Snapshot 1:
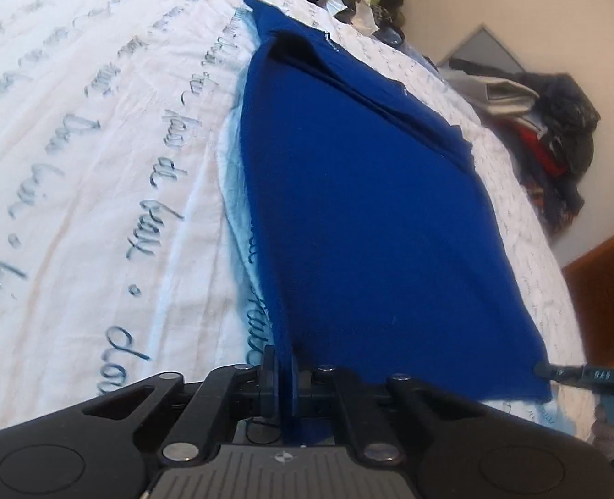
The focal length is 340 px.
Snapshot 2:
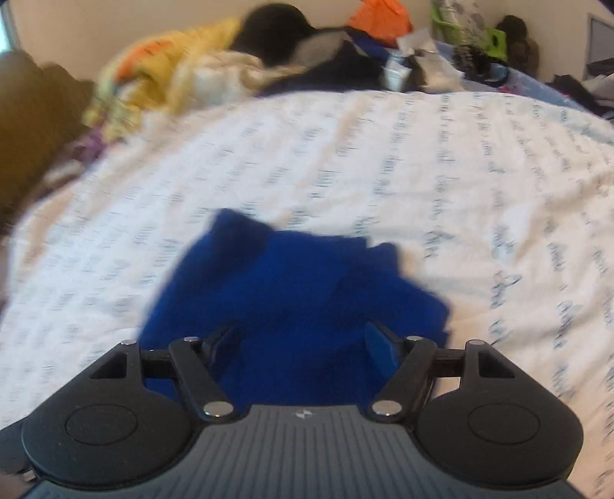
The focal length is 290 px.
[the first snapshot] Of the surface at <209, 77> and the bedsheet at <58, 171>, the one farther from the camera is the surface at <209, 77>.
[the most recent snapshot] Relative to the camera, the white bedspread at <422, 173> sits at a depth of 303 millimetres.
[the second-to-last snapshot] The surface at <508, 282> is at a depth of 377 millimetres.
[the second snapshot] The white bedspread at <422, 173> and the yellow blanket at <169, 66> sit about 813 millimetres from each other.
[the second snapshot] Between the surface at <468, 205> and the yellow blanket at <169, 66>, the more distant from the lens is the yellow blanket at <169, 66>.
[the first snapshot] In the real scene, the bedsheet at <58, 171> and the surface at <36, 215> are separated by 27 millimetres, point to point.
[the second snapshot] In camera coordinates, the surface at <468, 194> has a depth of 267 millimetres.
